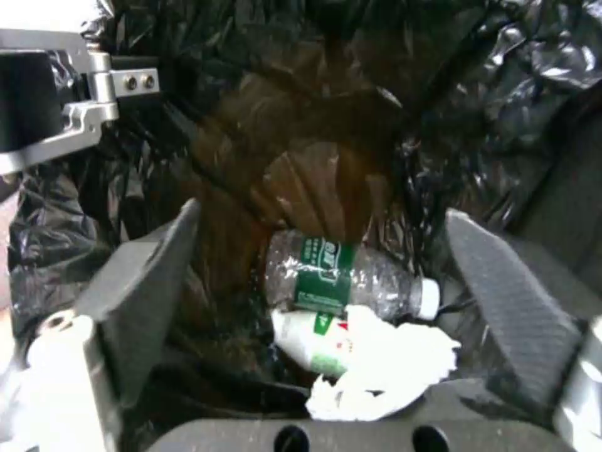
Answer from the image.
What's the range from the camera to point 123,67? Tell me briefly. Around 17.3 cm.
Is point 84,85 in excess of 29 cm from the lens? no
Give the 3D distance separating point 72,117 and point 96,32. Tell me briefly. Straight line: 3.5 cm.
How far from the camera would you say point 96,32 is? Tell me briefly. 15.6 cm or so.
How far do you reckon point 100,58 is from point 19,144? Tell me briefly. Somewhere around 4.9 cm.
